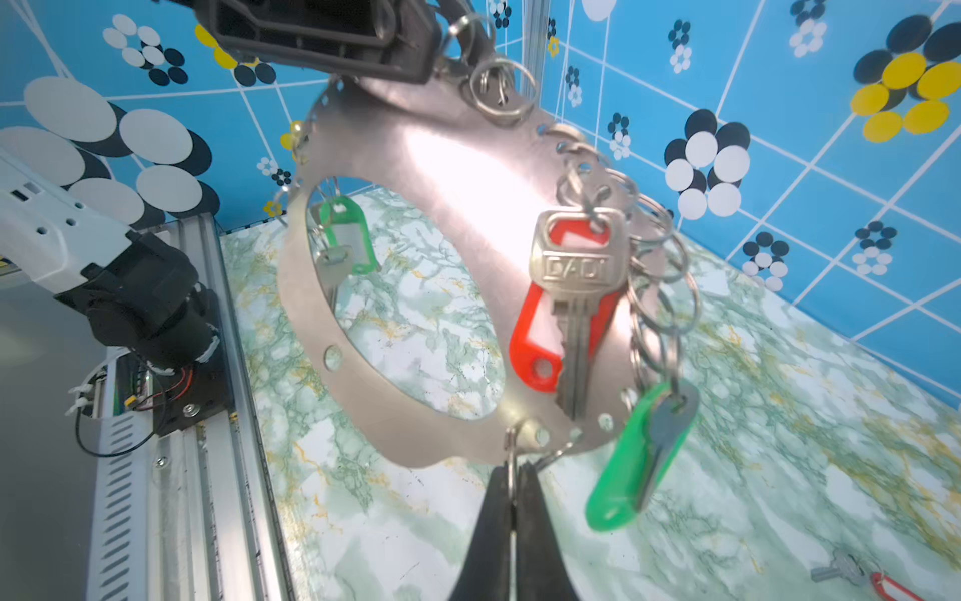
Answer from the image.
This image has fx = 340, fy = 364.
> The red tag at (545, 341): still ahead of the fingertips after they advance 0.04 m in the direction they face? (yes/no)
no
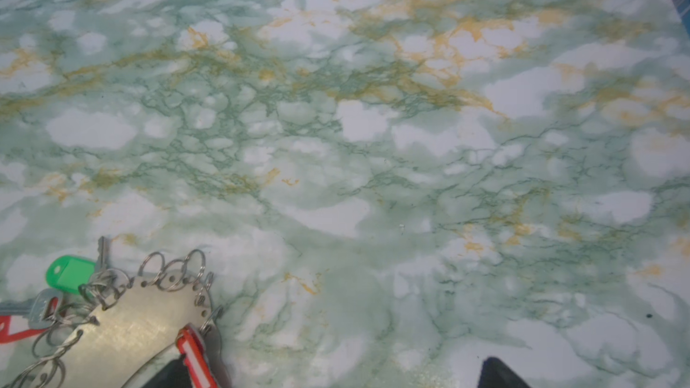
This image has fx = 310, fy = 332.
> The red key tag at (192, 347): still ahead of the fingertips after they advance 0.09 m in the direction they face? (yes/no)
no
